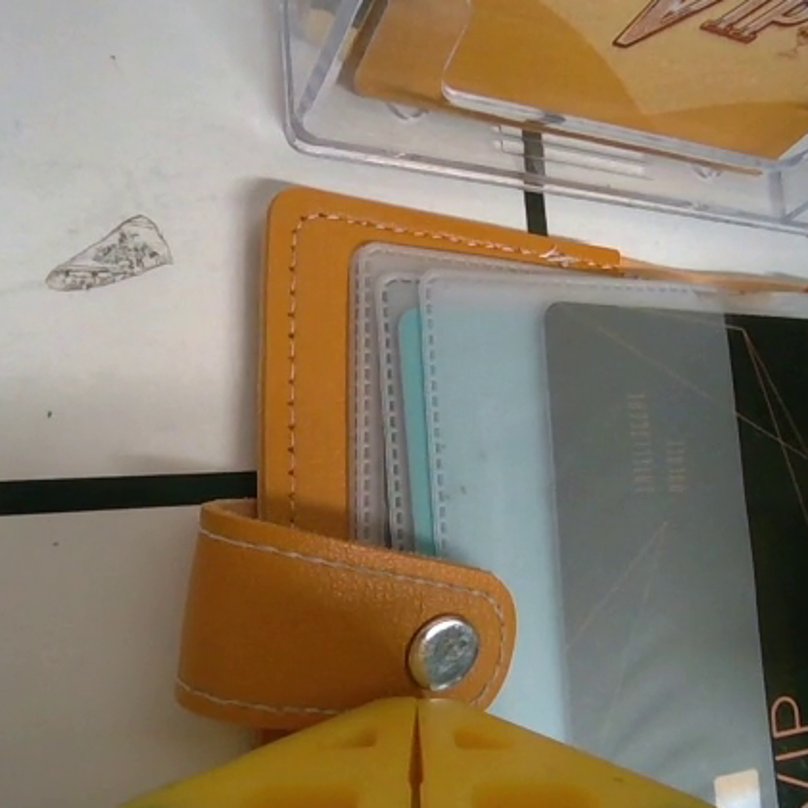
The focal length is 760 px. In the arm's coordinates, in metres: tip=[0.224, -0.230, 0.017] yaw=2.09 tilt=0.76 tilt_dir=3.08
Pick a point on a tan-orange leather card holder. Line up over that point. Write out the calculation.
Tan-orange leather card holder: pixel (302, 617)
Spot straight below the gripper: (385, 720)
Offset right in the image ~ -0.018 m
Offset up in the image ~ 0.015 m
Image right, in the arm's axes = (cos(yaw), sin(yaw)) = (cos(2.09), sin(2.09)) = (-0.496, 0.868)
Image up, in the arm's axes = (-sin(yaw), cos(yaw)) = (-0.868, -0.496)
Move = offset right * image right + offset up * image up = -0.018 * (-0.496, 0.868) + 0.015 * (-0.868, -0.496) = (-0.004, -0.023) m
New position = tip + move = (0.224, -0.230) + (-0.004, -0.023) = (0.220, -0.253) m
Length of the move = sqrt((-0.004)**2 + (-0.023)**2) = 0.023 m
Lined up to begin with (within 0.02 m)? 0.023 >= 0.02, so no
